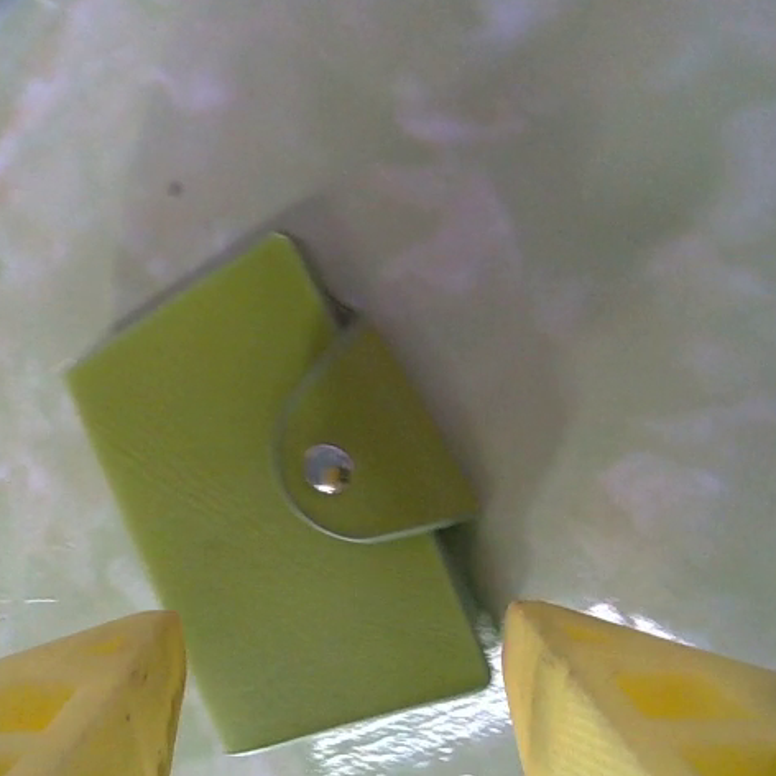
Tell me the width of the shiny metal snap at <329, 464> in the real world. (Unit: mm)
~10 millimetres
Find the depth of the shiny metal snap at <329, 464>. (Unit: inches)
~5.3 inches
